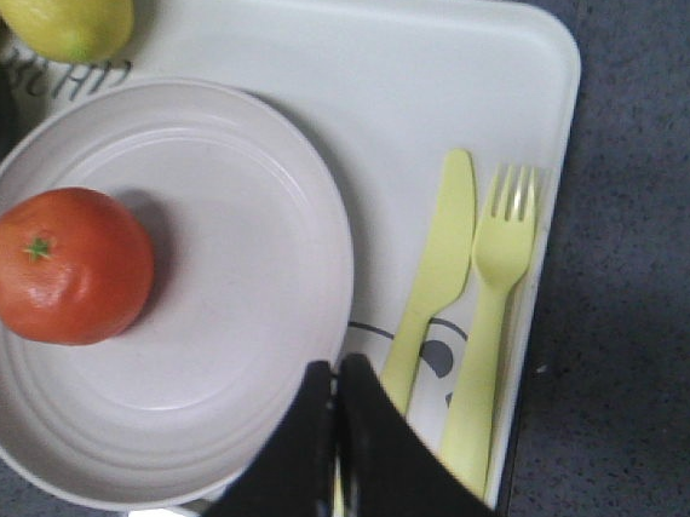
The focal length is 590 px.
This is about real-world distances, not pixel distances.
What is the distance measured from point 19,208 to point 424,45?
0.21 metres

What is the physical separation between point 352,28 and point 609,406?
0.22m

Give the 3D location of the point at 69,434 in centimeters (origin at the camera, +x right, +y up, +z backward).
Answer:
(-13.0, -8.3, -28.4)

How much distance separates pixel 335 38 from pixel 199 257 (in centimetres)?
13.6

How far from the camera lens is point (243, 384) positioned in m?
0.28

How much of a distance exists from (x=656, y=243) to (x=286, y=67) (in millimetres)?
200

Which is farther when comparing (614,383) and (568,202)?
(568,202)

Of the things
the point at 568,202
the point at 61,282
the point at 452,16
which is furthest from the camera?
the point at 452,16

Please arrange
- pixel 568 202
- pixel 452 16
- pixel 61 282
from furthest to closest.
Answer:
pixel 452 16 > pixel 568 202 > pixel 61 282

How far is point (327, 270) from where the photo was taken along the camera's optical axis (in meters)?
0.29

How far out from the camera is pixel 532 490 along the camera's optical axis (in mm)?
255

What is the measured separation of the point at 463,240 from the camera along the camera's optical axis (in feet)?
0.90

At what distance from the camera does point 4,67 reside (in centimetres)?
30.9

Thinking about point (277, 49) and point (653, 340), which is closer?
point (653, 340)

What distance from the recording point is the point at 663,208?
0.27m

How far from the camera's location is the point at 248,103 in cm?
29.3

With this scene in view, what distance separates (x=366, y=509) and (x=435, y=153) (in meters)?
0.24

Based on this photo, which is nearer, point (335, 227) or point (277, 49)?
point (335, 227)

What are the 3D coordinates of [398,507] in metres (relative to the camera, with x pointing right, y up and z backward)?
(0.006, -0.028, -0.068)

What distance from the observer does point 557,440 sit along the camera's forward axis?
0.845 ft

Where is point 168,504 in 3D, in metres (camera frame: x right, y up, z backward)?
(-0.072, -0.101, -0.248)

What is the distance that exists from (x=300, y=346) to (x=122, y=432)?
0.09m

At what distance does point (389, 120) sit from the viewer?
0.30m
